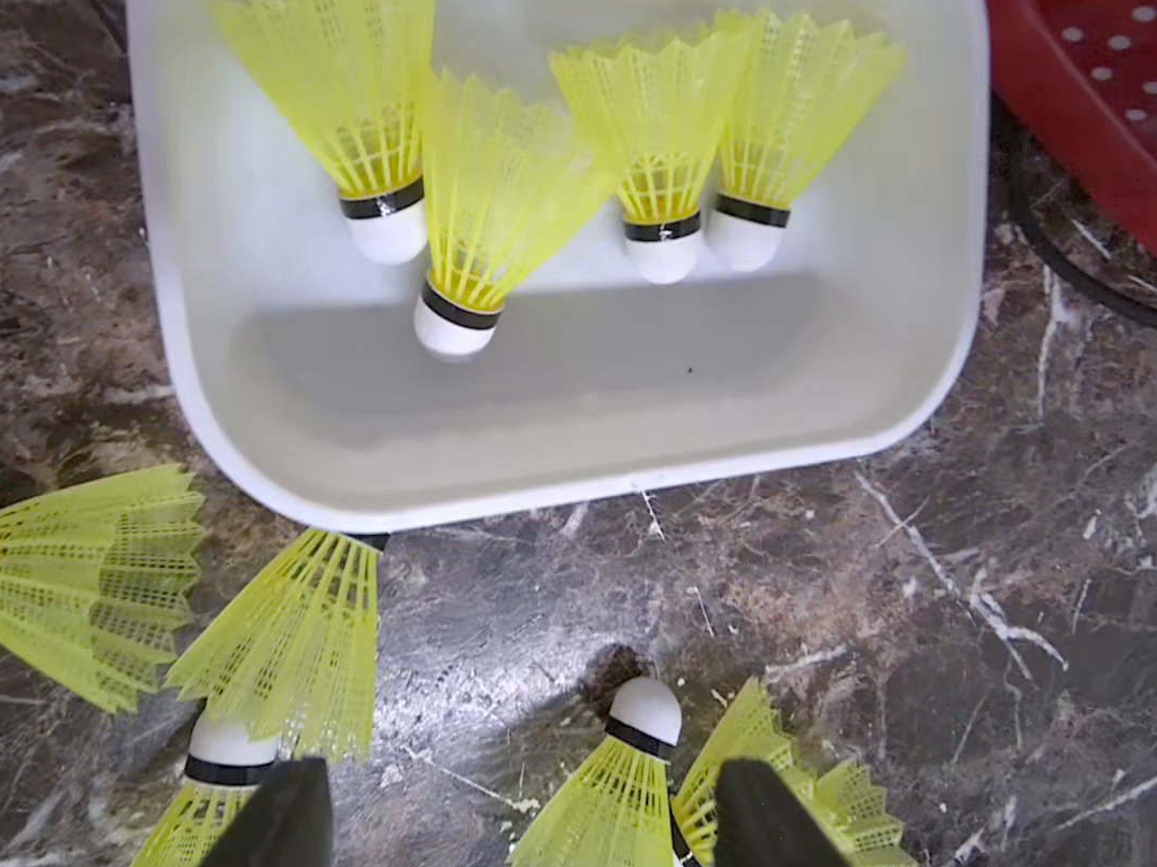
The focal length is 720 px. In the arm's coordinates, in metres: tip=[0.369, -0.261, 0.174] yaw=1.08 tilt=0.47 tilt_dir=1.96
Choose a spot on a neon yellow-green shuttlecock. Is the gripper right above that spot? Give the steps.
Neon yellow-green shuttlecock: pixel (518, 180)
Spot straight below the gripper: (371, 487)
Error right in the image: about 0.036 m
Error up in the image: about 0.090 m
Image right, in the arm's axes = (cos(yaw), sin(yaw)) = (cos(1.08), sin(1.08)) = (0.471, 0.882)
Image up, in the arm's axes = (-sin(yaw), cos(yaw)) = (-0.882, 0.471)
Move = error right * image right + error up * image up = 0.036 * (0.471, 0.882) + 0.090 * (-0.882, 0.471) = (-0.062, 0.074) m
Target = tip + move = (0.369, -0.261) + (-0.062, 0.074) = (0.307, -0.187) m
Length of the move = sqrt((-0.062)^2 + 0.074^2) = 0.097 m
Lined up (within 0.02 m)? 0.097 >= 0.02, so no
